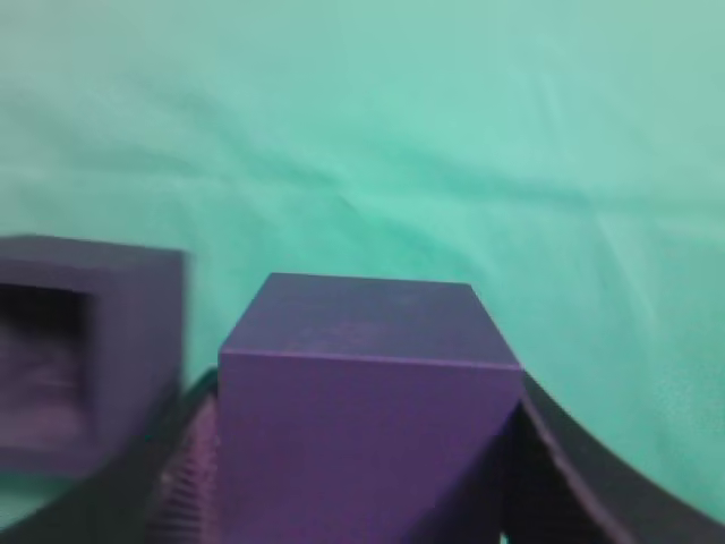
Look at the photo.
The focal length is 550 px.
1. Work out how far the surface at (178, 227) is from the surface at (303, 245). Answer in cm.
6.4 centimeters
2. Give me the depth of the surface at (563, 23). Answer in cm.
26.9 centimeters
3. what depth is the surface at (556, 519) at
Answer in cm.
7.4 centimeters
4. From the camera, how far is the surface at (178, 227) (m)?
0.282 meters
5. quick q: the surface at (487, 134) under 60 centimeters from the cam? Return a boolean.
true
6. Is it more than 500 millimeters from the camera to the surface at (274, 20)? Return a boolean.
false
